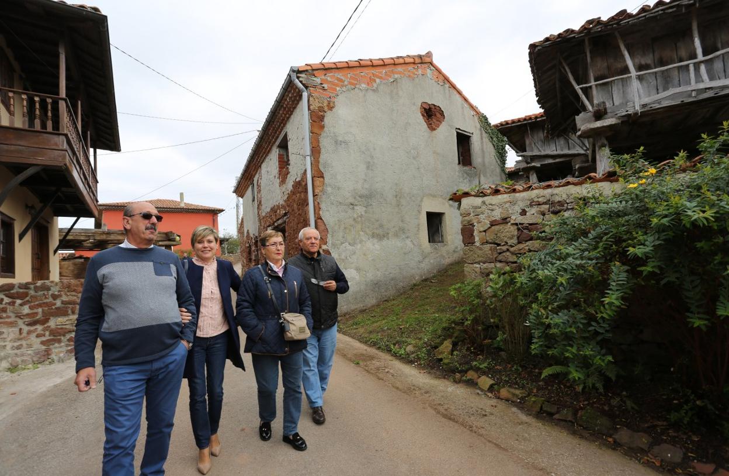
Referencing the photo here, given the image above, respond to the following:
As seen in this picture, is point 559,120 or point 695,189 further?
point 559,120

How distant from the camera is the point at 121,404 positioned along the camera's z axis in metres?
2.05

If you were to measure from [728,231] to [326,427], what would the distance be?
324 centimetres

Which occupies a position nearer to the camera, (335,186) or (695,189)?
(695,189)

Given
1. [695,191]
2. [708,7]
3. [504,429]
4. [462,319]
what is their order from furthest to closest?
[708,7], [462,319], [504,429], [695,191]

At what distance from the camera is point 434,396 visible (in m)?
3.84

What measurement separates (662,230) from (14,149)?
7827mm

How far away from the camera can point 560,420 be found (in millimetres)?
3254

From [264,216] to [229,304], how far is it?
9.64 m

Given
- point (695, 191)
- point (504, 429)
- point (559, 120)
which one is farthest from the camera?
point (559, 120)

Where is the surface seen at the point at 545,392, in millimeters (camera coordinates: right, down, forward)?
(1779, 1515, 3617)

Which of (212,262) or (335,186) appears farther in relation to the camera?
(335,186)

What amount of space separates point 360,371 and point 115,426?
3105 mm

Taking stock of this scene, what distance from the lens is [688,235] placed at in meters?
2.53

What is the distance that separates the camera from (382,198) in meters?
9.18

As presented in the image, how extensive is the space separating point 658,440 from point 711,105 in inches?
299

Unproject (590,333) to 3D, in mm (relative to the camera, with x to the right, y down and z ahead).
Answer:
(1828, 773, 2986)

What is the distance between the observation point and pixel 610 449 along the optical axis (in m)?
2.82

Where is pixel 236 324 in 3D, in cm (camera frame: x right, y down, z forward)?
(-100, 68, 289)

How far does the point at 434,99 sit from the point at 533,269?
8.75m

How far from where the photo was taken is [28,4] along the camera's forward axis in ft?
17.6

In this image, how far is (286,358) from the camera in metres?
2.95

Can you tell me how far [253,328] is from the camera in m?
2.78
